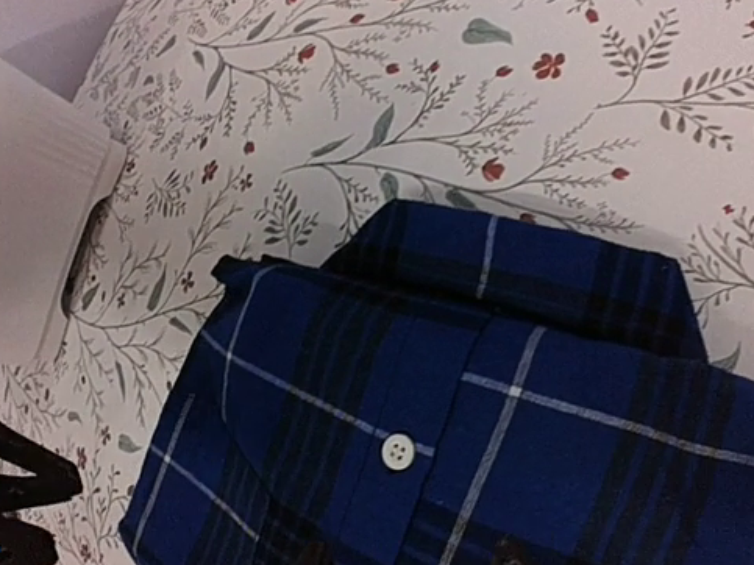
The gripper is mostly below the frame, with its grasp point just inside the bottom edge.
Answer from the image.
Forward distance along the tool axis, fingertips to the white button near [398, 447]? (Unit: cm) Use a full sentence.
The approach depth from the fingertips to the white button near [398, 447] is about 7.5 centimetres.
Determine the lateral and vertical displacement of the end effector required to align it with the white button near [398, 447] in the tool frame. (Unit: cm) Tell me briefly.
Shift 0.3 centimetres left and 3.7 centimetres down.
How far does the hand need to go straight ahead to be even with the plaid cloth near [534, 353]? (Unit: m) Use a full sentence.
Only counting the approach direction, the plaid cloth near [534, 353] is forward of the fingertip plane by 0.082 metres.
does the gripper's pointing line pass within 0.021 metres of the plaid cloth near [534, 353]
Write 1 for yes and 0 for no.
0
